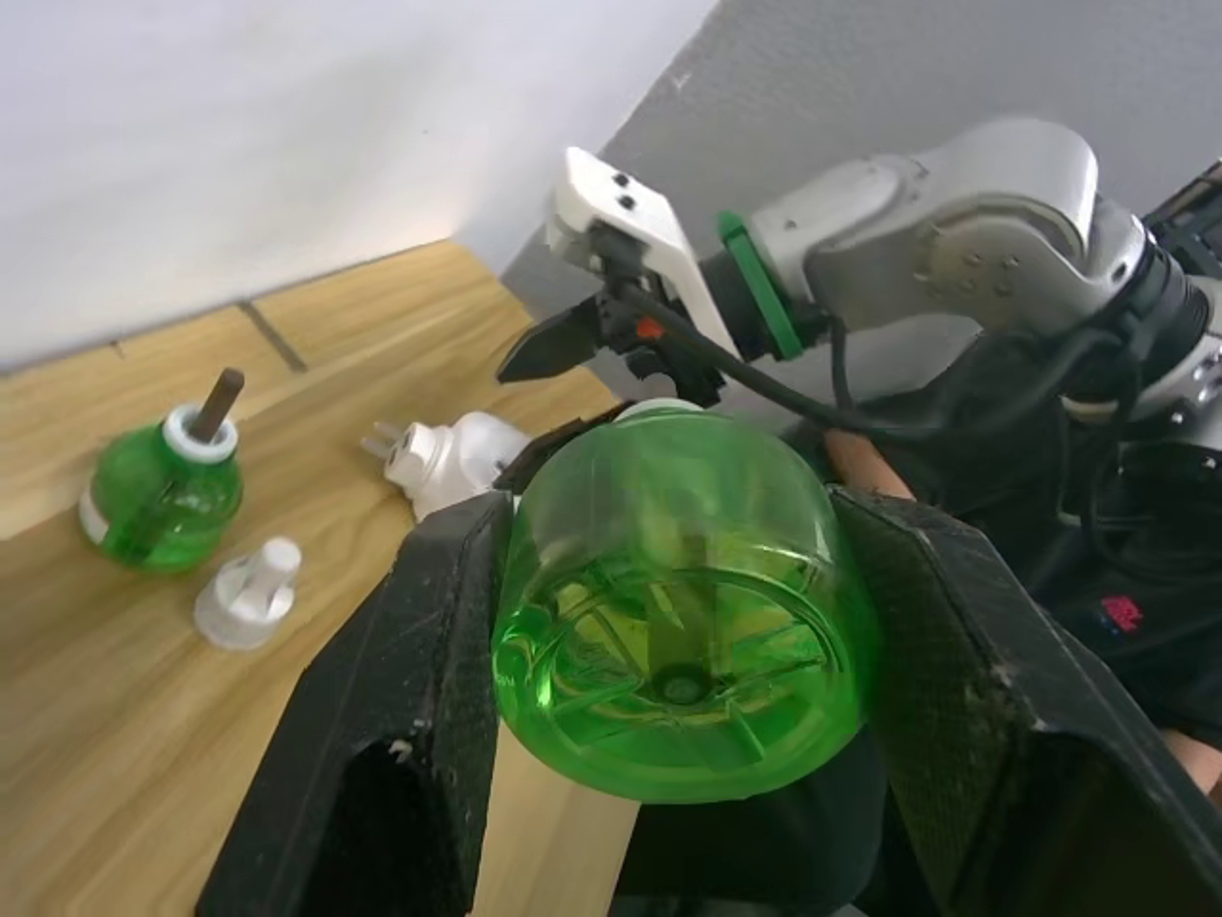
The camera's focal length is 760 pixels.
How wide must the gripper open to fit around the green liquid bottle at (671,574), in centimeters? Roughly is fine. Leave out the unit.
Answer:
4
